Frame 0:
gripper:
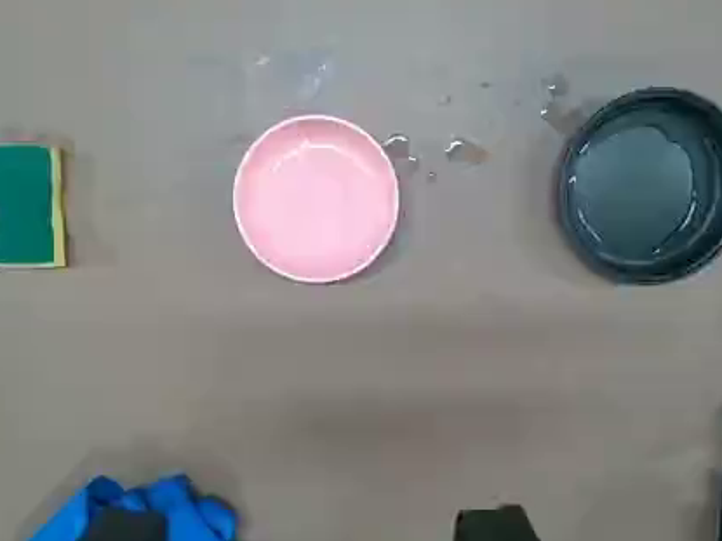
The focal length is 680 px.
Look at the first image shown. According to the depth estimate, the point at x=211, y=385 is 24.8 inches from the camera.
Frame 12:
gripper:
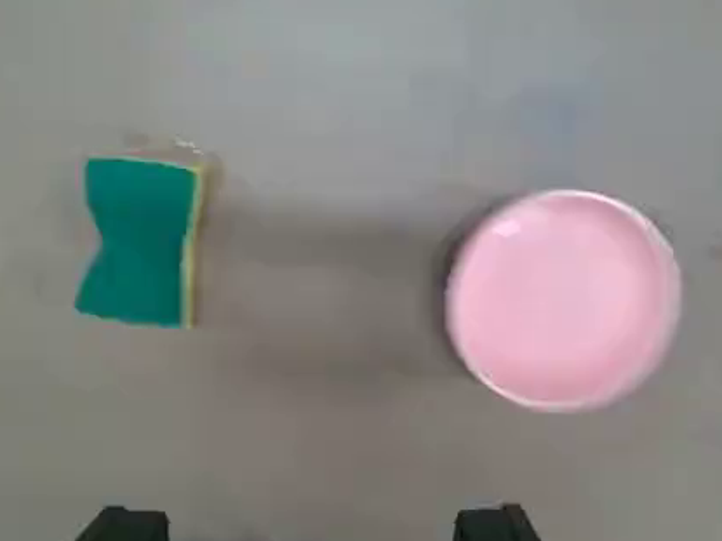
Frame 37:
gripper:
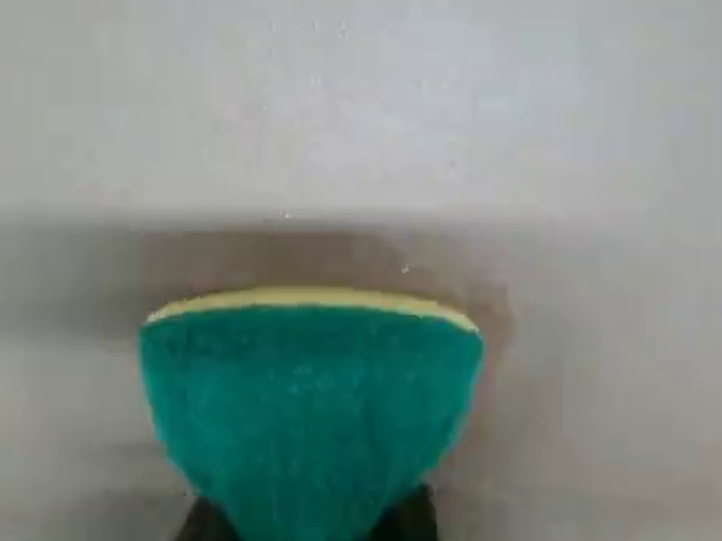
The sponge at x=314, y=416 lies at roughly 4.8 inches from the camera.
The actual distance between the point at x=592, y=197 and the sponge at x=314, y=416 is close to 3.6 inches.
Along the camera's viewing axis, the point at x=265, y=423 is 4.8 inches out.
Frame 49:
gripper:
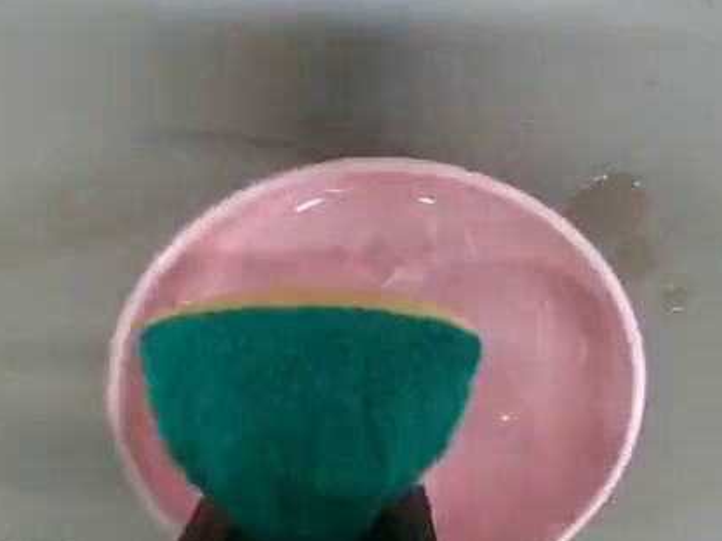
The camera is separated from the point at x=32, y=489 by 9.7 inches.
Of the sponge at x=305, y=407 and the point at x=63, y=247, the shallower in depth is the sponge at x=305, y=407.
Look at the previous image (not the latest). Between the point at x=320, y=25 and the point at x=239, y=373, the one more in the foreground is the point at x=239, y=373.
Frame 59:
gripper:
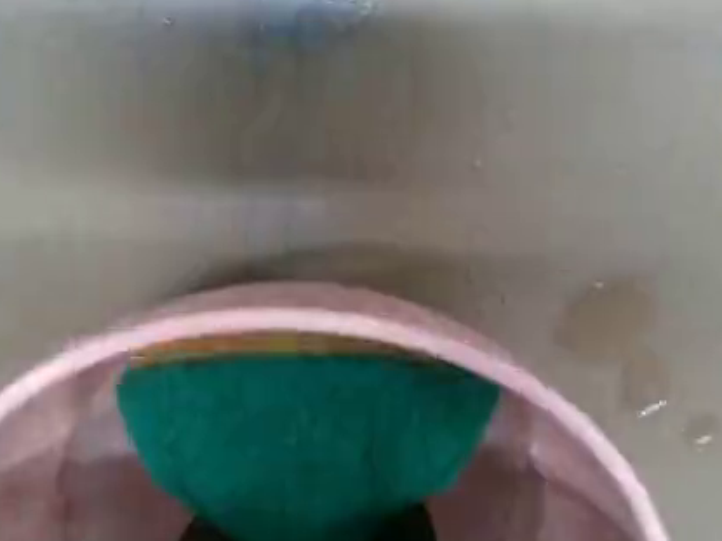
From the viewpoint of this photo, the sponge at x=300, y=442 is 4.7 inches away.
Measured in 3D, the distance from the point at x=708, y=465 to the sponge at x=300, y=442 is 4.5 inches.
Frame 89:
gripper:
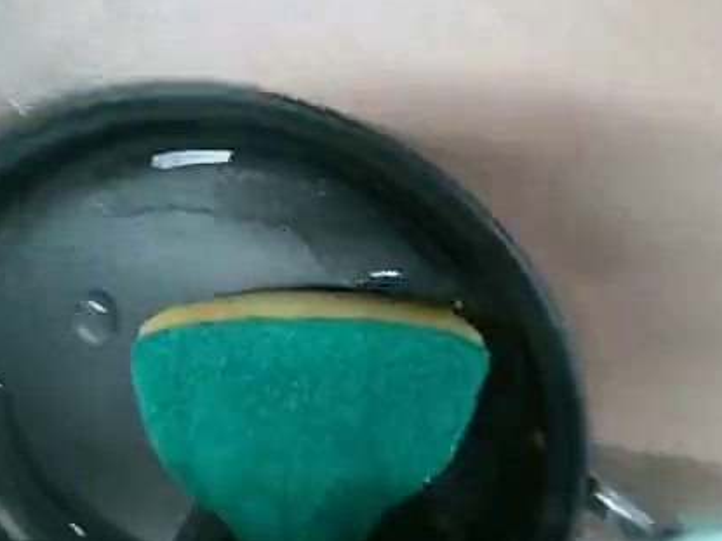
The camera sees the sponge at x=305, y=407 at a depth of 4.7 inches.
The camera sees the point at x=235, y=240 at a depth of 6.2 inches.
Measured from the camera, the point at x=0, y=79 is 6.0 inches away.
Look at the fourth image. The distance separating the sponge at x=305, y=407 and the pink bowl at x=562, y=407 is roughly 4.3 inches.
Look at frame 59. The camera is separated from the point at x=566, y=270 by 6.0 inches.
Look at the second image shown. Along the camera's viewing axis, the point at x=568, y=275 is 17.5 inches out.
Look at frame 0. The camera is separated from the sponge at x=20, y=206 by 23.2 inches.
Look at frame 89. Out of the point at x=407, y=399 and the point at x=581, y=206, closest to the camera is the point at x=407, y=399.
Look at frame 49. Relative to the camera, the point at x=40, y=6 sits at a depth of 7.3 inches.
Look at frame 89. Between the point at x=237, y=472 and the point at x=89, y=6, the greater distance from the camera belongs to the point at x=89, y=6.
